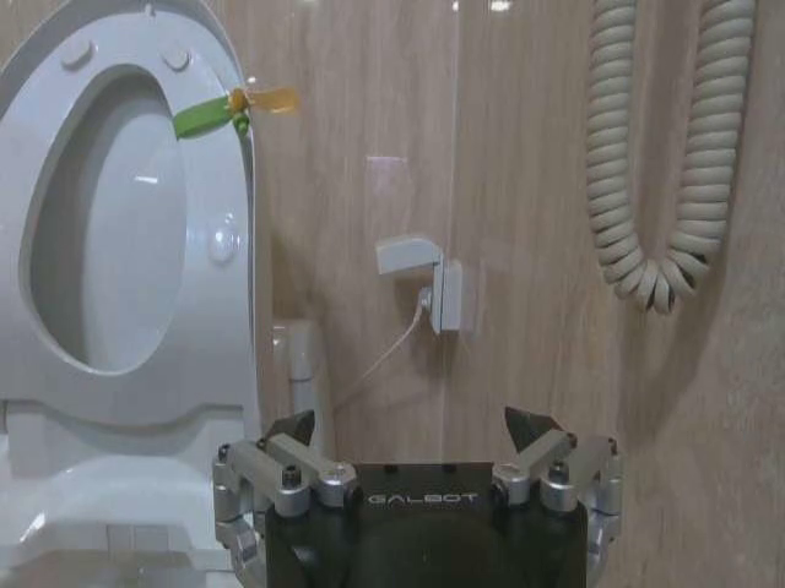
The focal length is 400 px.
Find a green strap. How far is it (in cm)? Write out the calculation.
Position in the image: (209, 115)
Opposite edges: (174, 128), (227, 108)
Size in pixels = √((227 − 174)² + (128 − 108)²) = 57 px
Actual size ≈ 6.9 cm
Distance from the camera = focal length × actual size ÷ size in pixels = 400 × 6.9 ÷ 57 = 48.4 cm
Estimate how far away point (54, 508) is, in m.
0.50
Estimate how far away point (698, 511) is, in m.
0.16
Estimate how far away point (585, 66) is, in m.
0.28
